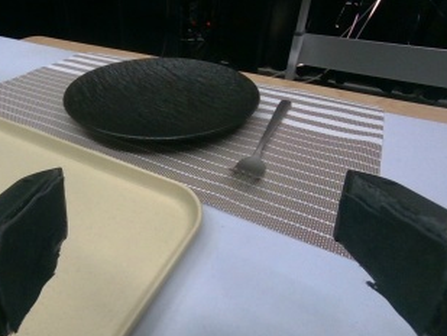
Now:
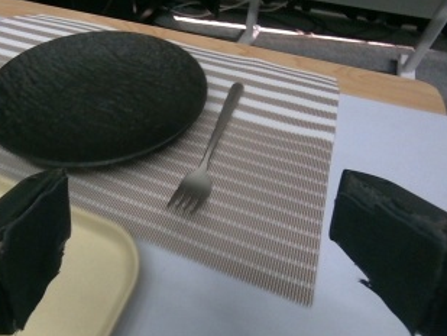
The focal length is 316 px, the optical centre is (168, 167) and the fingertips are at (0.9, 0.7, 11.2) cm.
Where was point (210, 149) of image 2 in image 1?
[262, 143]
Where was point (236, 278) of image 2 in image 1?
[288, 236]
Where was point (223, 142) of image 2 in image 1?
[274, 140]
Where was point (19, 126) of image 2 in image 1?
[94, 115]
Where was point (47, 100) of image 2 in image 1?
[116, 101]
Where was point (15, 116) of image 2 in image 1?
[90, 108]
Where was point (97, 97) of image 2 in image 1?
[160, 102]
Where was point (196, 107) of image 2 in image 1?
[249, 108]
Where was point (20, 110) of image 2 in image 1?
[95, 106]
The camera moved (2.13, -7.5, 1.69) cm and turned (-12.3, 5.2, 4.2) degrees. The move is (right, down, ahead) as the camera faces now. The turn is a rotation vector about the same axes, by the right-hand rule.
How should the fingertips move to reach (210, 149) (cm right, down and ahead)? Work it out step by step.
Same point in image 1: (262, 143)
Lens distortion: small
With the camera's turn undone = (262, 143) rotated by (12.3, -5.2, -4.2) degrees = (230, 68)
Disparity in y = 68 - 149 = -81 px
Pixels from centre = 68 - 167 = -99 px
Depth = (focal length * move down - pixels from centre * move ahead) / disparity = (316 * (-7.5) - (-99) * 1.69) / (-81) = (-2370 - (-167.31)) / (-81) = -2202.69 / (-81) = 27.2 cm
Right of the camera = (x - centre x) * depth / focal length = (210 - 168) * 27.2 / 316 = 3.6 cm
Down from the camera = (y - centre y) * depth / focal length = (149 - 167) * 27.2 / 316 = -1.5 cm
From the fingertips = (right, down, depth) - fingertips = (3.6, -1.5, 27.2) - (0.9, 0.7, 11.2) = (2.7, -2.2, 16.0) cm
Between the fingers? no
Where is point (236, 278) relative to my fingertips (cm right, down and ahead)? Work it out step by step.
Same point in image 1: (288, 236)
Lens distortion: small
With the camera's turn undone = (288, 236) rotated by (12.3, -5.2, -4.2) degrees = (256, 159)
Disparity in y = 159 - 278 = -119 px
Pixels from centre = 159 - 167 = -8 px
Depth = (focal length * move down - pixels from centre * move ahead) / disparity = (316 * (-7.5) - (-8) * 1.69) / (-119) = (-2370 - (-13.52)) / (-119) = -2356.48 / (-119) = 19.8 cm
Right of the camera = (x - centre x) * depth / focal length = (236 - 168) * 19.8 / 316 = 4.3 cm
Down from the camera = (y - centre y) * depth / focal length = (278 - 167) * 19.8 / 316 = 7.0 cm
From the fingertips = (right, down, depth) - fingertips = (4.3, 7.0, 19.8) - (0.9, 0.7, 11.2) = (3.4, 6.3, 8.6) cm
Between the fingers? no
